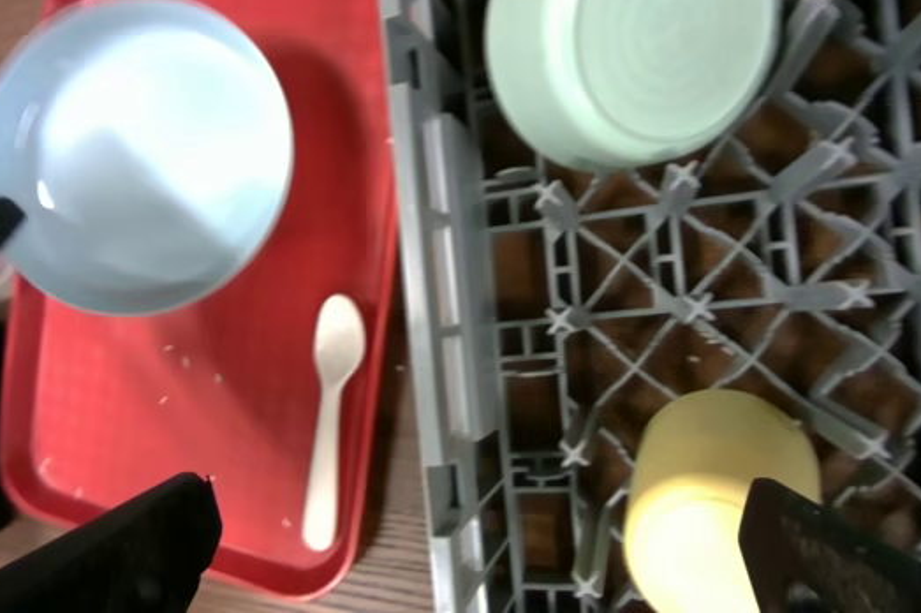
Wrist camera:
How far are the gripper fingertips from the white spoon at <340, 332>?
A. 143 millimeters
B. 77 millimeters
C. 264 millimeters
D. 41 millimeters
C
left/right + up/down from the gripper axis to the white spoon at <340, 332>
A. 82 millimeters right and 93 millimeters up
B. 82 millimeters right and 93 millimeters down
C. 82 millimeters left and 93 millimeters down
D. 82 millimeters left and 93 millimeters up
C
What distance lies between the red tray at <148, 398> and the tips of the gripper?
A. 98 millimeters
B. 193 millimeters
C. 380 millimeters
C
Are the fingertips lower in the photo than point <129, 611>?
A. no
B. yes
A
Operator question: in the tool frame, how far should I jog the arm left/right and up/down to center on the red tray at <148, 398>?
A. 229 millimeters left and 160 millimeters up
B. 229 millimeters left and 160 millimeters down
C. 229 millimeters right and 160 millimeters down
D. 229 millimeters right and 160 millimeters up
B
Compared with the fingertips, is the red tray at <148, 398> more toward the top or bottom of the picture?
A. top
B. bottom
A
